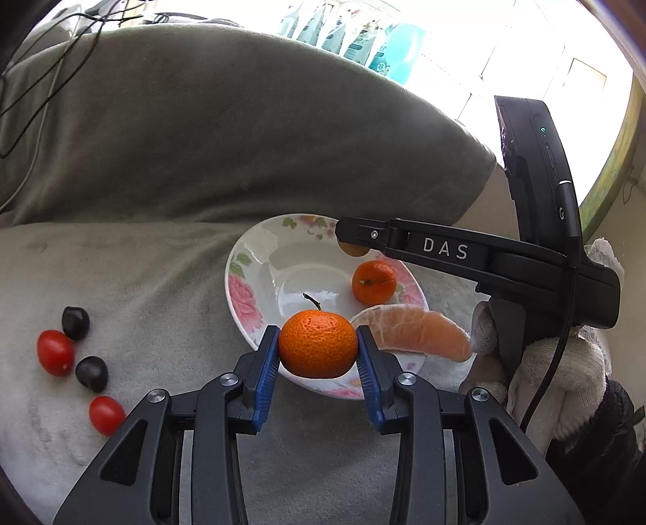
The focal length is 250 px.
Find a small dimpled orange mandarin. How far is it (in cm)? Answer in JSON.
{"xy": [317, 343], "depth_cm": 10.0}
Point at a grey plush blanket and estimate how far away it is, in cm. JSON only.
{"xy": [187, 135], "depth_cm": 18.6}
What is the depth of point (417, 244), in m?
0.102
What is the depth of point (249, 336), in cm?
13.9
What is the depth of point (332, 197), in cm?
29.7
